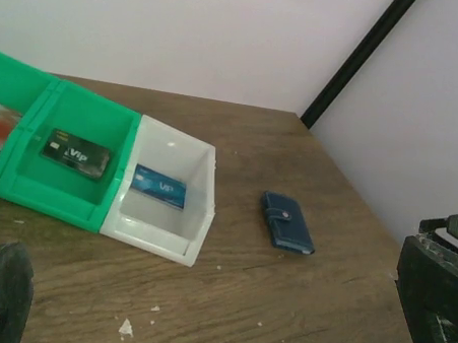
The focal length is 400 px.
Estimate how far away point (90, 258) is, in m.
0.46
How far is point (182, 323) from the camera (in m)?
0.45
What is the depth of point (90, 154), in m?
0.57
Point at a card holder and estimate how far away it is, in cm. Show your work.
Pixel: (285, 222)
Endpoints: (275, 192), (295, 252)
Size in pixels = sqrt((295 - 275)^2 + (252 - 192)^2) = 63 px
Physical size ≈ 10.7 cm
Depth = focal length * physical size / size in pixels = 400 * 10.7 / 63 = 67.9 cm
